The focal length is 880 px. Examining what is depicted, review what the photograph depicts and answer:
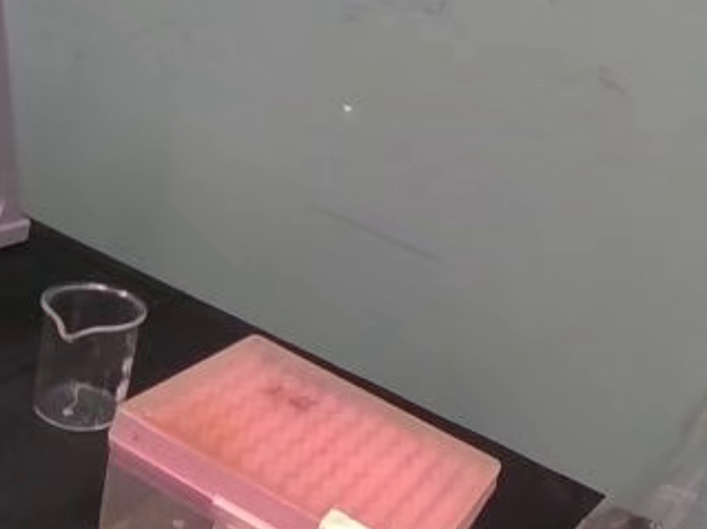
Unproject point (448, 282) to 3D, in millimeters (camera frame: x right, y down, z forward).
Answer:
(78, 15, 708)

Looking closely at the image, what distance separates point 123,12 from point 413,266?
327 millimetres

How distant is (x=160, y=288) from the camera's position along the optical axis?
483 millimetres

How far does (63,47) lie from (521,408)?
0.508 m

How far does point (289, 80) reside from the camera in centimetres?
72.4

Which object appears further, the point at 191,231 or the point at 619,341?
the point at 191,231

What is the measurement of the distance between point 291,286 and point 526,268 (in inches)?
8.43

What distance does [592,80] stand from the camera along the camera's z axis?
617mm

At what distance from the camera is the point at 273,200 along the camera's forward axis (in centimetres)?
76.0

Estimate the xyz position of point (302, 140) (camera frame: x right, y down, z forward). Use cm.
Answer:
(-3.9, -10.0, 73.3)

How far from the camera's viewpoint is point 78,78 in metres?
0.815

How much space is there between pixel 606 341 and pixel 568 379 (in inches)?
1.82

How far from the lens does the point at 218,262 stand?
0.803m

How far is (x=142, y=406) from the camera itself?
29.6cm

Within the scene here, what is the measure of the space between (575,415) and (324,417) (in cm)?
41.7

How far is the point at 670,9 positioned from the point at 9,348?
459 mm

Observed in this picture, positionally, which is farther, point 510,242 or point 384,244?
point 384,244

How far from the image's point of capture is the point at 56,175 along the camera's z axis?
85.8 cm

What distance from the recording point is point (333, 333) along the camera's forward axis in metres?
0.770

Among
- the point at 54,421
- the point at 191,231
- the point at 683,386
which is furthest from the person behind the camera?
the point at 191,231

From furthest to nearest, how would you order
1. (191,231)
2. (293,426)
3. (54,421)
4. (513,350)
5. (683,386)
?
(191,231) > (513,350) > (683,386) > (54,421) > (293,426)

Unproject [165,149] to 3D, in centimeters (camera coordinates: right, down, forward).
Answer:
(-16.1, -9.9, 79.4)

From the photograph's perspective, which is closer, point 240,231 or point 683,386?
point 683,386
